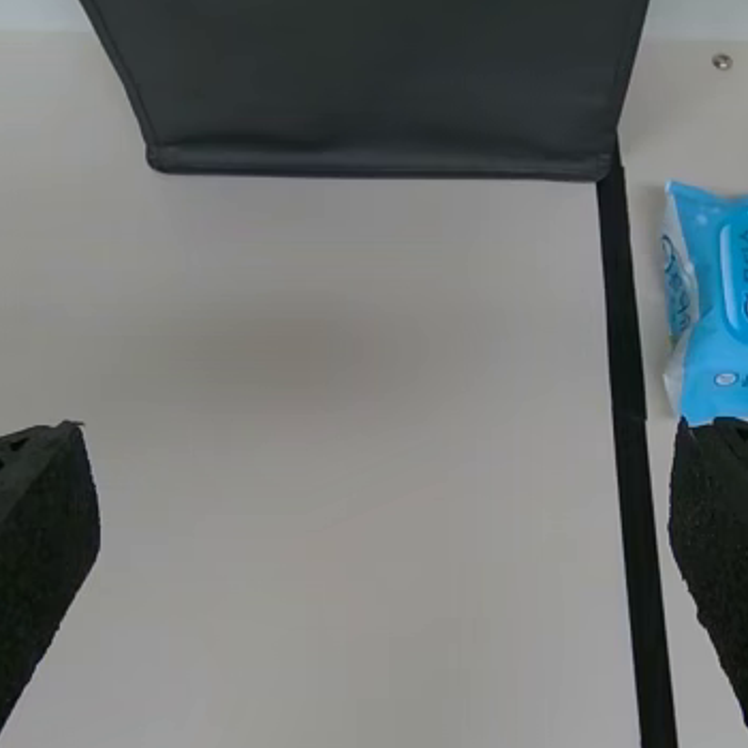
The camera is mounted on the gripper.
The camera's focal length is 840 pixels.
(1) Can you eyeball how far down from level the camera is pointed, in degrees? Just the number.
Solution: 64
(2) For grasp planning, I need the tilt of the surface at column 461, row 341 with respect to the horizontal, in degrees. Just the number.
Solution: 0
